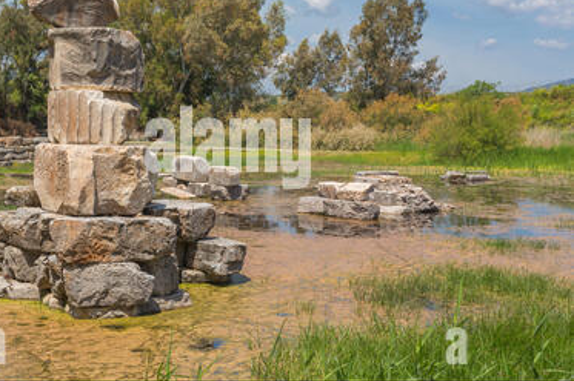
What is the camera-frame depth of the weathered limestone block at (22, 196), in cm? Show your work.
Edges: (3, 196), (37, 196)
Physical span across the view ≈ 38.1 cm
Span in the image = 37 - 3 = 34 px
Focal length ≈ 630 px
Distance from the camera = focal length * physical span / span in the image = 630 * 38.1 / 34 = 706.0 cm
